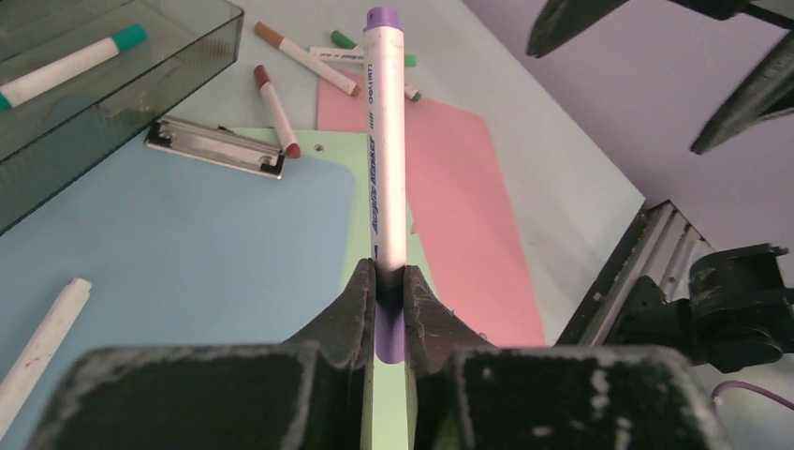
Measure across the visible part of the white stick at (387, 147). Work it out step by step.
Actual size ≈ 1.1 cm
Endpoints: (369, 148), (403, 147)
Size in pixels = √((403 - 369)² + (148 - 147)²) = 34 px
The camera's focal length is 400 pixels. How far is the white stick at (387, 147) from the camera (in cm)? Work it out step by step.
Distance from the camera = focal length · actual size / size in pixels = 400 · 1.1 / 34 = 12.9 cm
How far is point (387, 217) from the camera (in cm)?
13.5
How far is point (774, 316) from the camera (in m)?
0.311
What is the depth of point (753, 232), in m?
0.582
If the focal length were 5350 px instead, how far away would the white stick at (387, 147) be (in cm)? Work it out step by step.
Distance from the camera = focal length · actual size / size in pixels = 5350 · 1.1 / 34 = 173.1 cm
